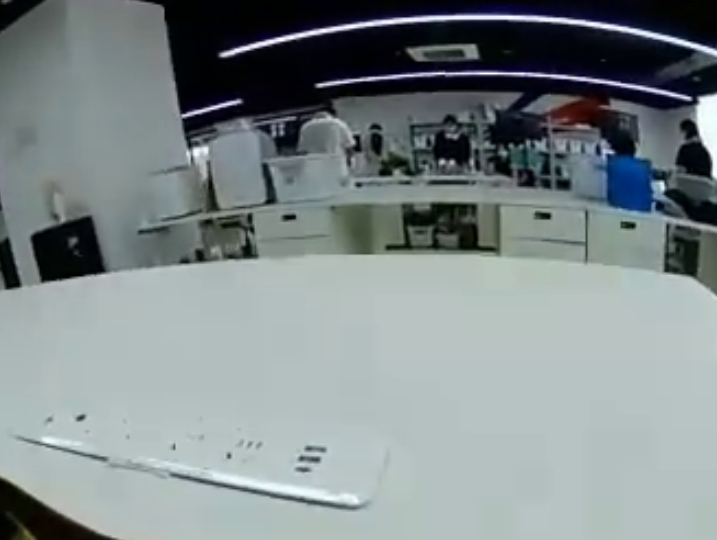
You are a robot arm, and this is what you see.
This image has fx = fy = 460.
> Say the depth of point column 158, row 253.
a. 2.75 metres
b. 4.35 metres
a
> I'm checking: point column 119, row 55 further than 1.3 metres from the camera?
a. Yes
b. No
a
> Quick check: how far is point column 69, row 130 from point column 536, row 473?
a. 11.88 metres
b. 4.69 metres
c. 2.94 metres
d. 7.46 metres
c
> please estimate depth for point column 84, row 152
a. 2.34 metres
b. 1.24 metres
a
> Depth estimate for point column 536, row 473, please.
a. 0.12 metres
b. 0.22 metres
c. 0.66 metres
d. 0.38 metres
b
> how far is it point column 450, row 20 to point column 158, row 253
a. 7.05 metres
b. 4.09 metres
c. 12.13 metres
b
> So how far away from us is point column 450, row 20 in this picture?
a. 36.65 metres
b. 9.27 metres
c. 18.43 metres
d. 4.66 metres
d
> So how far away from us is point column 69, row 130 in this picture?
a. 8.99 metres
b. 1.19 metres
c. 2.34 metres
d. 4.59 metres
c
